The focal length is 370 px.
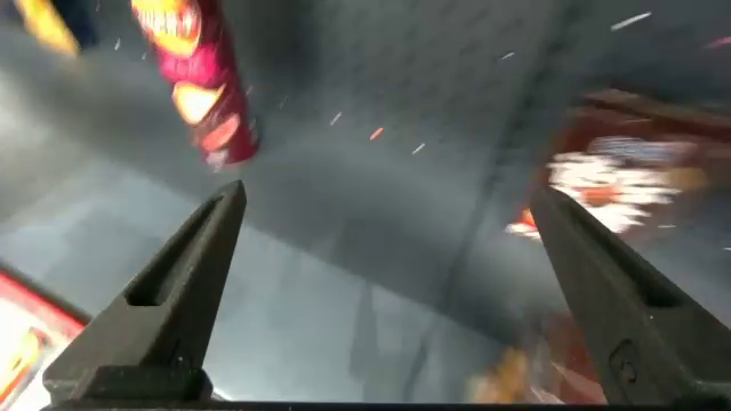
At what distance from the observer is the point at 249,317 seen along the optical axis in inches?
11.95

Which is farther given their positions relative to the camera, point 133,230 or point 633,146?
point 133,230

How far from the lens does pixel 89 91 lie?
17.87 inches

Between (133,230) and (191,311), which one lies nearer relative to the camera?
(191,311)

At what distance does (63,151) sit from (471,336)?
0.449 m

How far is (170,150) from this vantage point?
402 millimetres

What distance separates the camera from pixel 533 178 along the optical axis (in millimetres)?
348

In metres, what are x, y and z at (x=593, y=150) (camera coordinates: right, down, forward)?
(0.164, -0.039, 0.265)

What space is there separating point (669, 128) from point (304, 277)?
0.932 feet

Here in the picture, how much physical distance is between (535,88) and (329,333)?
25.4cm

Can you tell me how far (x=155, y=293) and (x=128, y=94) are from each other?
1.543 feet

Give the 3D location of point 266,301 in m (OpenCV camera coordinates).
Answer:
(-0.082, 0.082, 0.312)

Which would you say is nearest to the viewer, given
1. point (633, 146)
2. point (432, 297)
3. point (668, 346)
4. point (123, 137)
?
point (668, 346)

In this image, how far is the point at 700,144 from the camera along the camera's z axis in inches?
9.07

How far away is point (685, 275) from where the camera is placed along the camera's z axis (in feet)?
1.049

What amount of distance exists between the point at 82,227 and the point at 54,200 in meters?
0.049

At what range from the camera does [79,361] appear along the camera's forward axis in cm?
6.4

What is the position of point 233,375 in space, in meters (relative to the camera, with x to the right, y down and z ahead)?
(-0.098, 0.128, 0.278)

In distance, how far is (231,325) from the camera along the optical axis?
0.982ft

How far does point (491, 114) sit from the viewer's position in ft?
1.072

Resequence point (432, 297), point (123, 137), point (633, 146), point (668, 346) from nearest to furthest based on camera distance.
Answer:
point (668, 346) < point (633, 146) < point (432, 297) < point (123, 137)

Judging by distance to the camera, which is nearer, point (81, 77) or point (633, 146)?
point (633, 146)

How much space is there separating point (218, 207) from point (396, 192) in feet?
0.941
